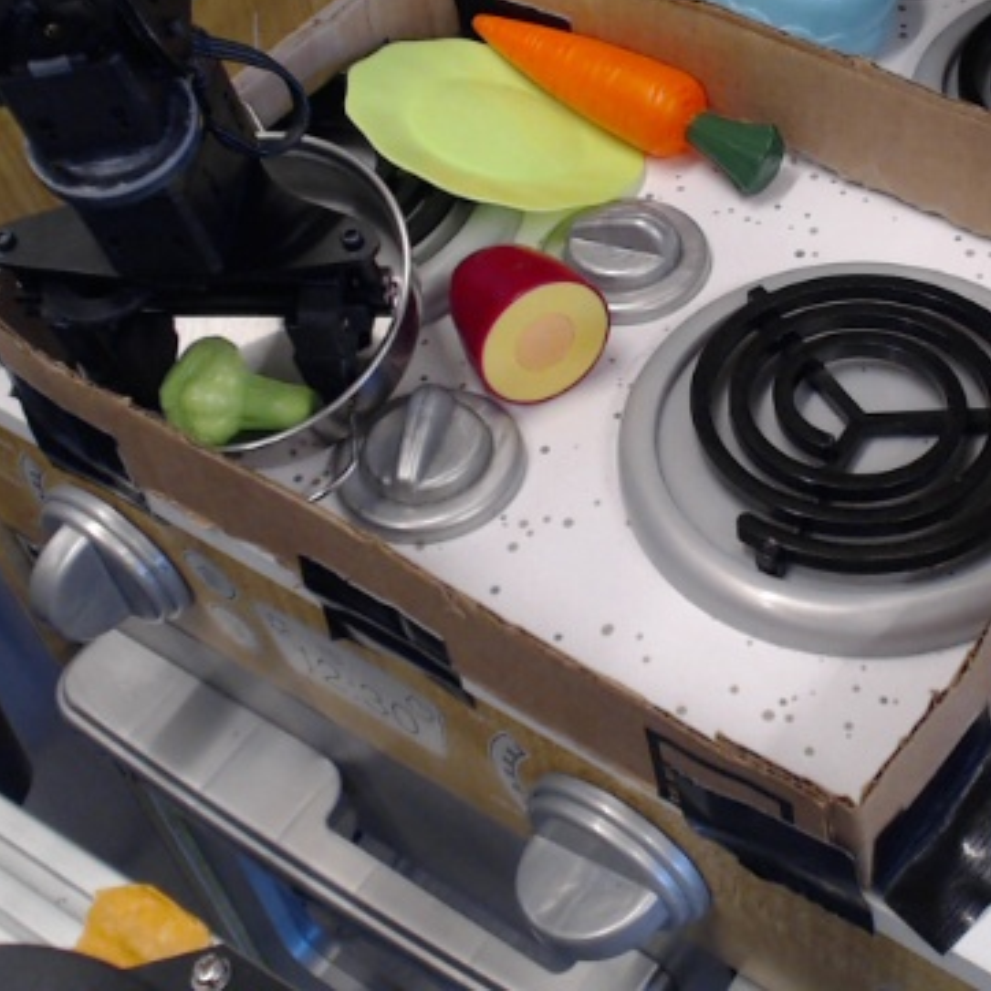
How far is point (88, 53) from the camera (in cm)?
35.4
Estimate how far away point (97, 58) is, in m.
0.35
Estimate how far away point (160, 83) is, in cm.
38.0
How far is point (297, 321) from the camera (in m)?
0.43
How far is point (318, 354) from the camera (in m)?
0.44
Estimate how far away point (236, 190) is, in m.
0.43
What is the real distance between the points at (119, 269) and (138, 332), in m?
0.05
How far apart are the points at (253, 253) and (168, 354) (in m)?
0.08
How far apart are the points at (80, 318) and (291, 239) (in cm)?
6.3
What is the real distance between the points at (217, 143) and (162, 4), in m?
0.05
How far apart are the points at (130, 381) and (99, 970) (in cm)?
21.5
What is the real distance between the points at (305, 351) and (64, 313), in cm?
6.2
